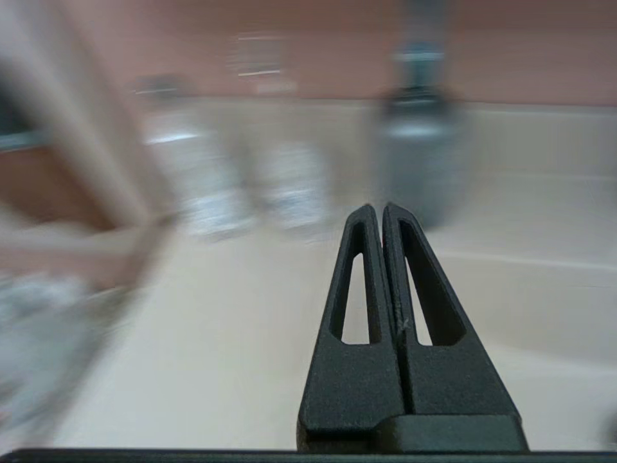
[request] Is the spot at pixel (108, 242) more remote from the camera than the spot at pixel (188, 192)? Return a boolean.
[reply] True
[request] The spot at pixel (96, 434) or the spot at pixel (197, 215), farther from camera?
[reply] spot at pixel (197, 215)
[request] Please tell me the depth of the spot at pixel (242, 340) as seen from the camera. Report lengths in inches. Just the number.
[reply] 17.0
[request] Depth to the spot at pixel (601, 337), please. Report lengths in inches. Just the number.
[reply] 15.8
